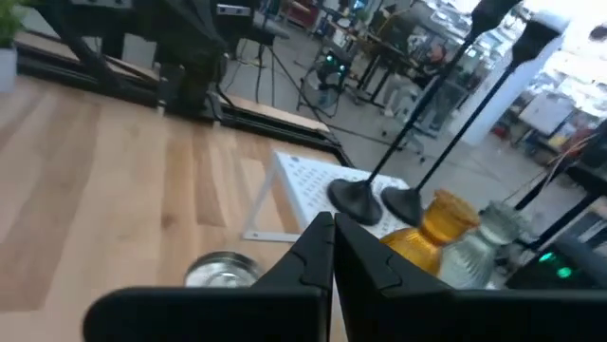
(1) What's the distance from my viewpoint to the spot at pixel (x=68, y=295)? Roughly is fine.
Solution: 27 centimeters
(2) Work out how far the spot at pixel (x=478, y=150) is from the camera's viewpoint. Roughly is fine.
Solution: 473 centimeters
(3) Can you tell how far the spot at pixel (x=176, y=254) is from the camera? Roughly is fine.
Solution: 35 centimeters
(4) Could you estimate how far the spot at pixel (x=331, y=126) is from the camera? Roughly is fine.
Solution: 356 centimeters
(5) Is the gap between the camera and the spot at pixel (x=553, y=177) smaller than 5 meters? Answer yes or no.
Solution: yes
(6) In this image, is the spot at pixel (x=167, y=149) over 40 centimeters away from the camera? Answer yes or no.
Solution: yes
